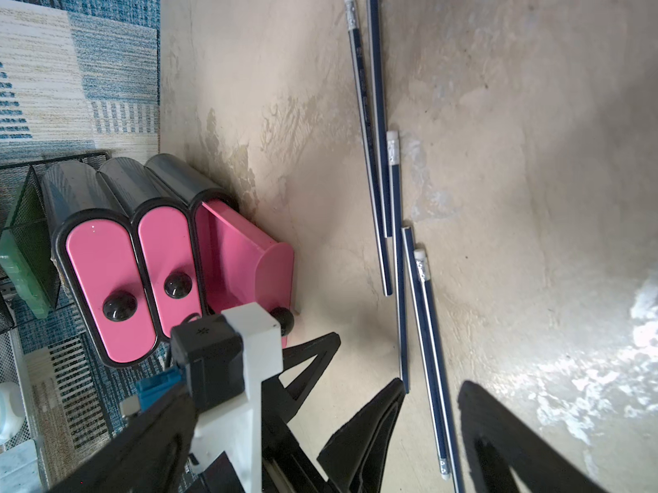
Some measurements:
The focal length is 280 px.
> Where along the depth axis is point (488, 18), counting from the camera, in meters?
approx. 0.130 m
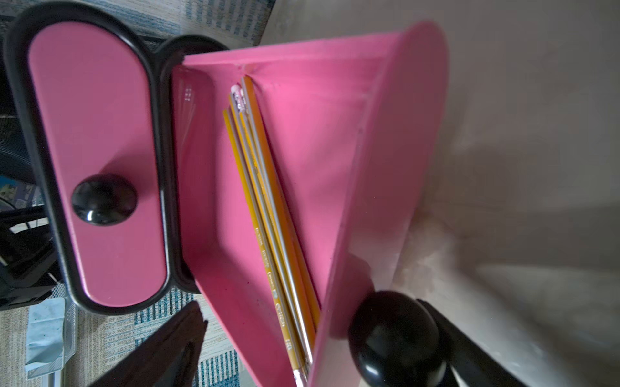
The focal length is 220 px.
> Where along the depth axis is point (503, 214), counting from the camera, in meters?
approx. 0.088 m
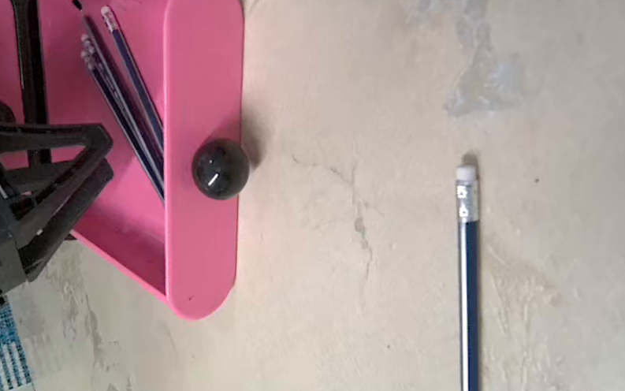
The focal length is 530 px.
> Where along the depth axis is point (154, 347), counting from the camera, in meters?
approx. 0.431 m
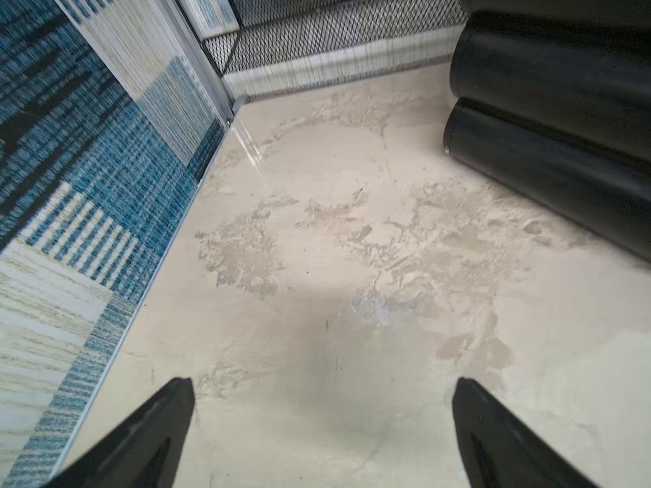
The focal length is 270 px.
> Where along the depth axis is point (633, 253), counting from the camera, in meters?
approx. 0.198 m
